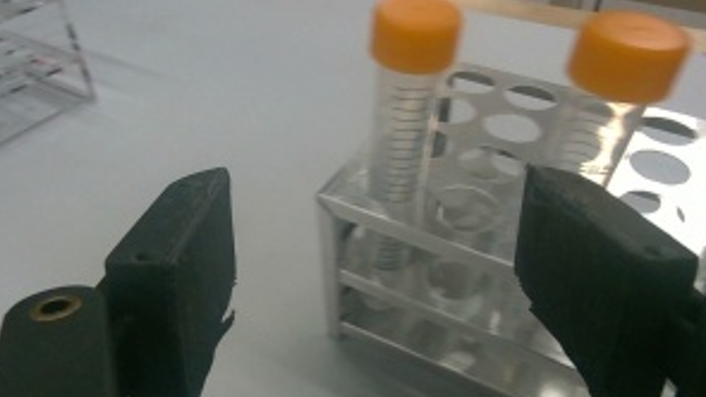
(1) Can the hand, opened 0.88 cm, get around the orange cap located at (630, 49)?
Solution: No
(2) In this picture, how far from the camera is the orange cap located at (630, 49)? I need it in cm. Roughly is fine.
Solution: Somewhere near 10 cm.
